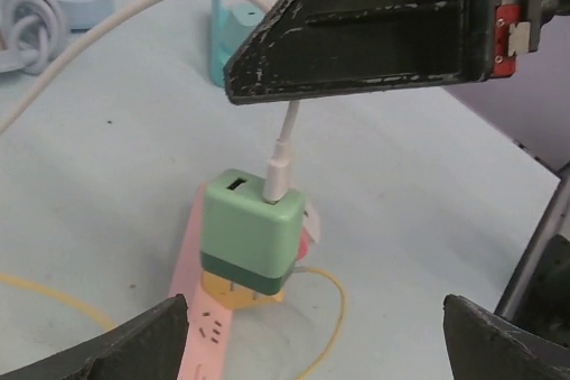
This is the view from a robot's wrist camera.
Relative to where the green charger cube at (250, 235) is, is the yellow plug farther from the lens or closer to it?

farther

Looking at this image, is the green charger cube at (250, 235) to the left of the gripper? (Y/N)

Y

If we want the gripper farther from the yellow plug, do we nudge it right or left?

right

